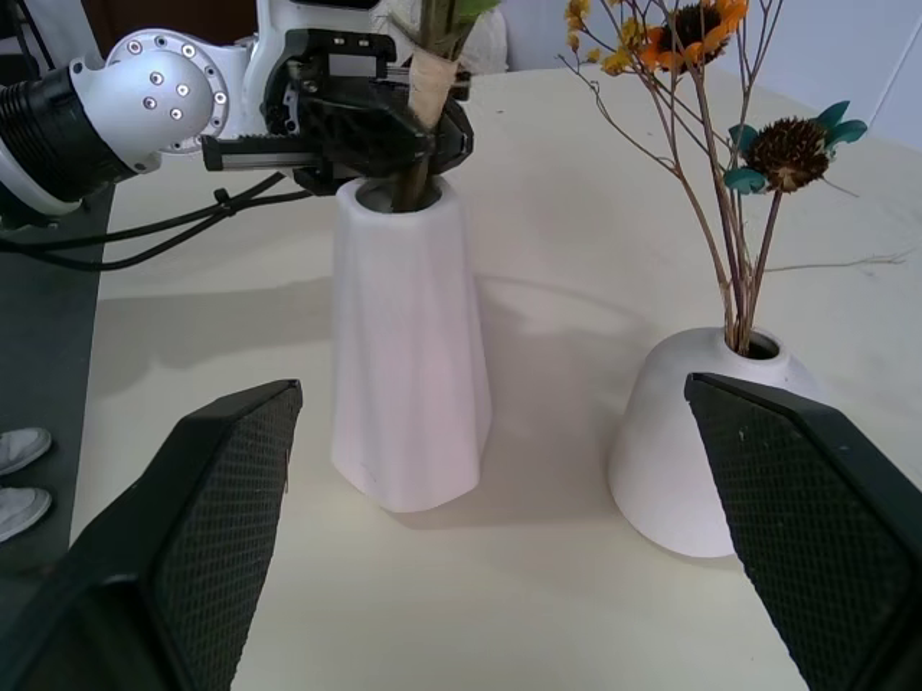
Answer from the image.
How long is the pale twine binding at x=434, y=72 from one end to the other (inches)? Roughly 0.6 inches at its longest.
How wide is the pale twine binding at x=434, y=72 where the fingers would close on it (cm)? Probably around 1.1 centimetres.
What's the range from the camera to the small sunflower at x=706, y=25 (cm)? I'd estimate 17.1 centimetres.
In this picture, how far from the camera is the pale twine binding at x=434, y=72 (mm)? 147 millimetres, roughly.
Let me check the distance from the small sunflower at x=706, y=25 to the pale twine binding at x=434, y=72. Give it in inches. Just about 3.6 inches.
